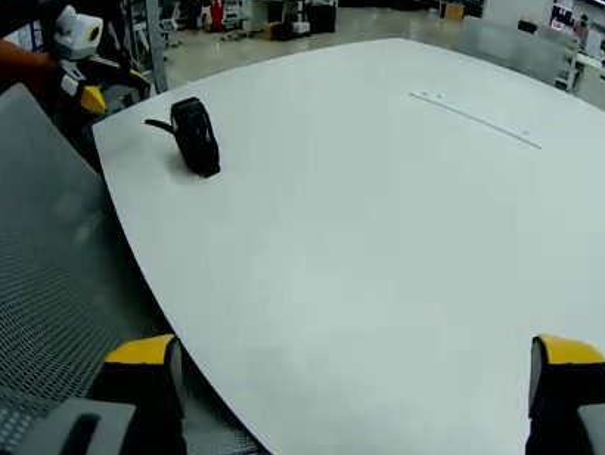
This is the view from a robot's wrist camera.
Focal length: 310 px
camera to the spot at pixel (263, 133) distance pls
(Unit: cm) Roughly 47.3cm.
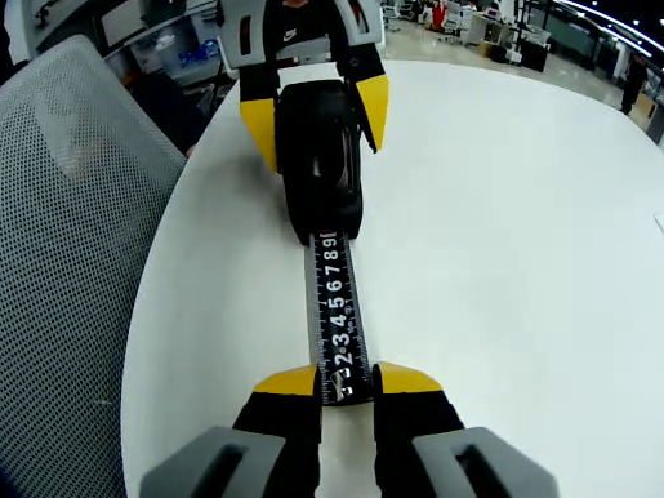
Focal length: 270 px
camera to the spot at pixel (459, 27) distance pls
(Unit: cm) Roughly 317.4cm.
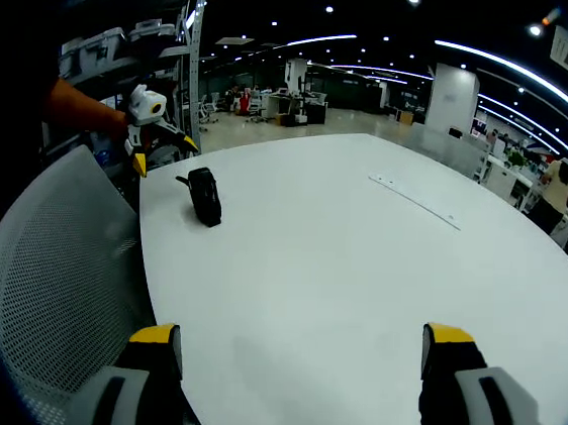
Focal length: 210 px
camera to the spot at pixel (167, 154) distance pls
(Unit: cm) Roughly 103.8cm.
